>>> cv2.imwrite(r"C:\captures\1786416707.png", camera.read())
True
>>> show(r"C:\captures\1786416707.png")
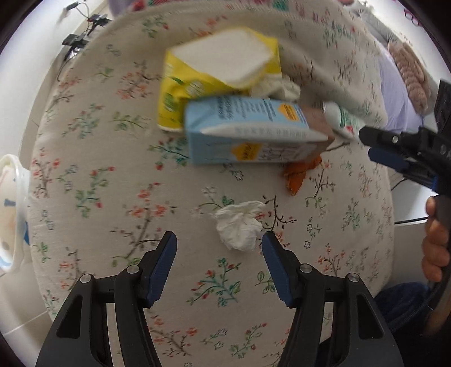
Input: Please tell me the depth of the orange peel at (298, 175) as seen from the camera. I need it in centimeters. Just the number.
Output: 17.3
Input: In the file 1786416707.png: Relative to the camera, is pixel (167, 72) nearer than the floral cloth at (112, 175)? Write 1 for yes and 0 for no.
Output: 1
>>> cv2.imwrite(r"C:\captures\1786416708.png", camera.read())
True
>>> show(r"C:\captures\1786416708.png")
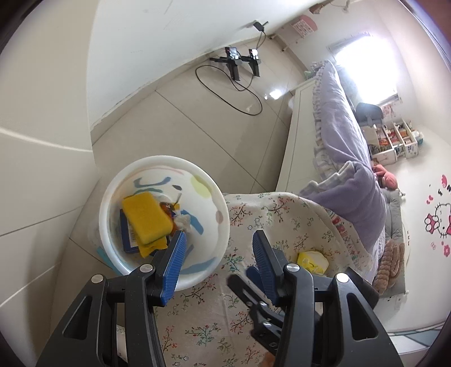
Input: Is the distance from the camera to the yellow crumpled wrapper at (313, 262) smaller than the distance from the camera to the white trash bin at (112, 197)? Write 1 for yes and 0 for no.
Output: 0
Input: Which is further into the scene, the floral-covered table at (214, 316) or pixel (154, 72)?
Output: pixel (154, 72)
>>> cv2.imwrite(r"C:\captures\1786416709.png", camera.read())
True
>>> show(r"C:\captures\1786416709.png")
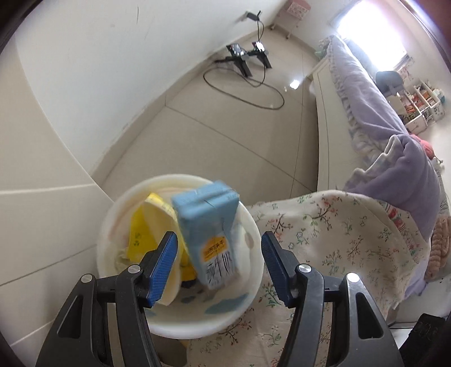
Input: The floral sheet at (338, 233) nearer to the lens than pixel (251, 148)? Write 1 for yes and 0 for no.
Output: 1
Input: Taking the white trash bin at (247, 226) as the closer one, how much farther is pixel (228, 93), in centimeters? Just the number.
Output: 52.8
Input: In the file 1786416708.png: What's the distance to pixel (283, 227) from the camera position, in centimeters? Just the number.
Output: 34.3
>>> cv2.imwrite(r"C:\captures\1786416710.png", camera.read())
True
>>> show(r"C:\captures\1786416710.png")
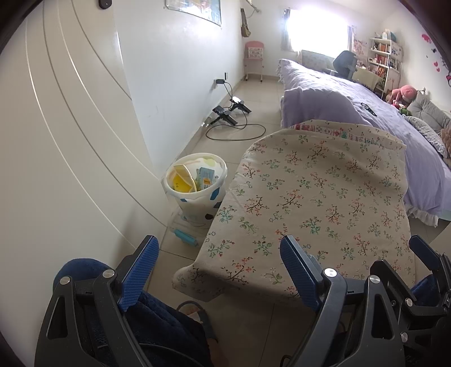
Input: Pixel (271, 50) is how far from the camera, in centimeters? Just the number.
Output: 226.3
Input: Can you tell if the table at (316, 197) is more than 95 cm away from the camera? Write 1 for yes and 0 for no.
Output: 0
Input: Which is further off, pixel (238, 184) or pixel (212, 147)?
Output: pixel (212, 147)
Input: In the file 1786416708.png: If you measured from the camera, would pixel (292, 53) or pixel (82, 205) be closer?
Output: pixel (82, 205)
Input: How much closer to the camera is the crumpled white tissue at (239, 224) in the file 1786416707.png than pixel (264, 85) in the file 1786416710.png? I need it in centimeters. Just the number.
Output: 222.3
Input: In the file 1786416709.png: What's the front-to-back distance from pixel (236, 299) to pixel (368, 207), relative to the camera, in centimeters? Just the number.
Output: 3.8
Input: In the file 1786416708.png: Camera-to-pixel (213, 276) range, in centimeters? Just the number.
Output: 26.0
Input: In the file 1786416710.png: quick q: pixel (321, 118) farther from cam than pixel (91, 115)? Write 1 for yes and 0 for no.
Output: 1
